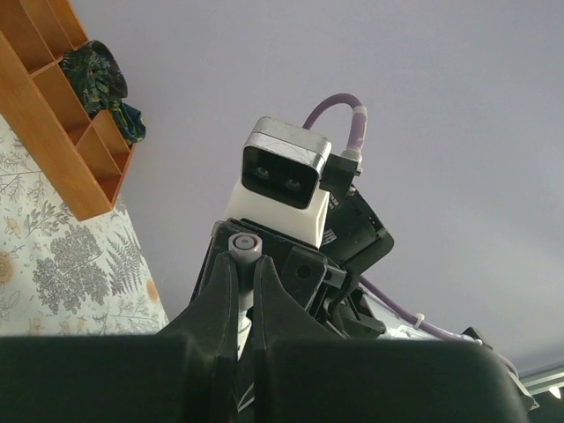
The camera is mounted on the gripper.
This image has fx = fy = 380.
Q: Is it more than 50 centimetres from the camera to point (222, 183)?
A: Yes
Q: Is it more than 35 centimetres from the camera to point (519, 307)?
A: Yes
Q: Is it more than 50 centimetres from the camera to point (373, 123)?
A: Yes
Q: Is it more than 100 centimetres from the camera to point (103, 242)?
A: No
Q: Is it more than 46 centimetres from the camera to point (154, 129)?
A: Yes
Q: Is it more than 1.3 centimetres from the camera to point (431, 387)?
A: Yes
